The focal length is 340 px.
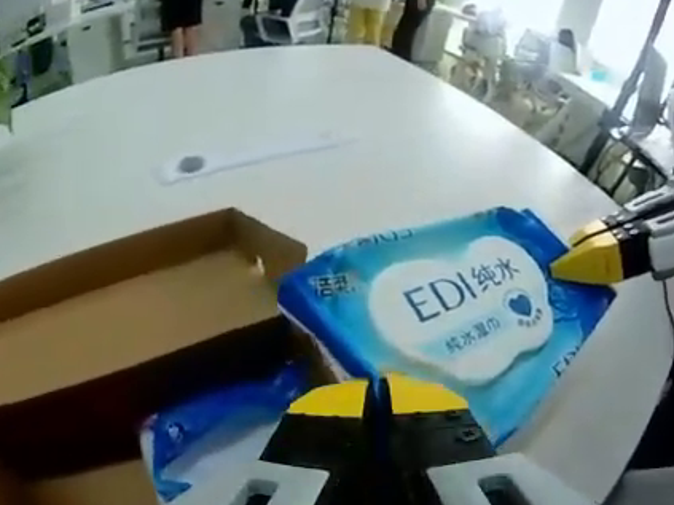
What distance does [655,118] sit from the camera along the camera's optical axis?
22.54 inches

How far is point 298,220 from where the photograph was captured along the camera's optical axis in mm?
378

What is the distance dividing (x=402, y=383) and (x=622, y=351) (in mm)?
362

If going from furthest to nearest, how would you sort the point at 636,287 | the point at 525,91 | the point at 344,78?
the point at 525,91 > the point at 344,78 > the point at 636,287

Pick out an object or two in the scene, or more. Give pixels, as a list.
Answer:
- open cardboard shoe box (96, 328)

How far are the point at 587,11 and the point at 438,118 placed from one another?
178.27 inches

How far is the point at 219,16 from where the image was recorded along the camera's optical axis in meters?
2.169

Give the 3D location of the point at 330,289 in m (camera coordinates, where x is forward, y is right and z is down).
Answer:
(0.146, -0.003, 0.016)

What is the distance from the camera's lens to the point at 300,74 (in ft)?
2.335

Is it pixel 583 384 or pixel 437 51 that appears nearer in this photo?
pixel 583 384

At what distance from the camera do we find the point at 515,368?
0.436 feet

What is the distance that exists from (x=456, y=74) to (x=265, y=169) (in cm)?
396.1

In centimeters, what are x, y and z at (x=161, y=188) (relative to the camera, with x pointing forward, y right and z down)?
(38.9, -23.0, -7.7)

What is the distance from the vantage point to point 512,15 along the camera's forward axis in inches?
122.24

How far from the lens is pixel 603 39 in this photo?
2.584m

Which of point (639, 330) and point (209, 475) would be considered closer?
point (209, 475)

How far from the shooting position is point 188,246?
298 mm

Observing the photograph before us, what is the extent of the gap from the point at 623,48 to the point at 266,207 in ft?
15.623
